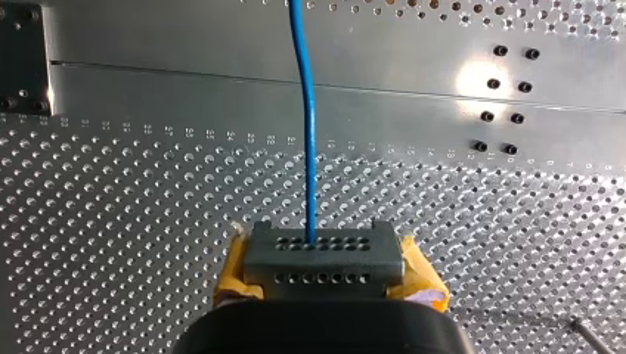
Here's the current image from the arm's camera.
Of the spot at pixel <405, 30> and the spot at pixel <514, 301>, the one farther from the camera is the spot at pixel <514, 301>.
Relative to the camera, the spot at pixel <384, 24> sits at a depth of 406 mm.
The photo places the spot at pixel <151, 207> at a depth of 458 mm.
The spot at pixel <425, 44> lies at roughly 412 mm from the camera.
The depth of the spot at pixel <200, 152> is 442 mm.
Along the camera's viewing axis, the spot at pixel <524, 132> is 437 mm out.
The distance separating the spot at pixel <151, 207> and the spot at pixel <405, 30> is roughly 304 mm.
